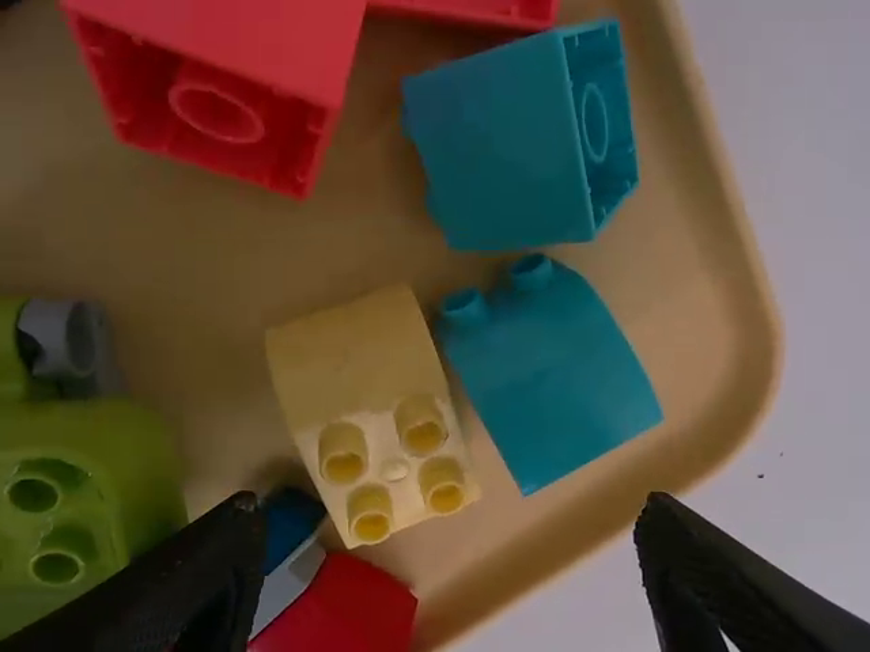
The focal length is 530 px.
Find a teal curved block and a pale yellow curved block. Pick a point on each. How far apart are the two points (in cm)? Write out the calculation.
Teal curved block: pixel (556, 374), depth ≈ 10.2 cm
Pale yellow curved block: pixel (356, 364), depth ≈ 10.3 cm
Gap across the image ≈ 3.9 cm
Depth gap = 10.3 - 10.2 = 0.1 cm
Straight-line distance = √(gap across the image² + depth gap²) = √(3.9² + 0.1²) = 3.9 cm
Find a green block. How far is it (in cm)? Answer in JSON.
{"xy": [82, 504], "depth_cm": 8.5}
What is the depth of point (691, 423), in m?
0.147
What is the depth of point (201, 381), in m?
0.114
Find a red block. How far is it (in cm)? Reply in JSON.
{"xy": [224, 82], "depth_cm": 7.0}
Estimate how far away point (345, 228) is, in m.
0.109
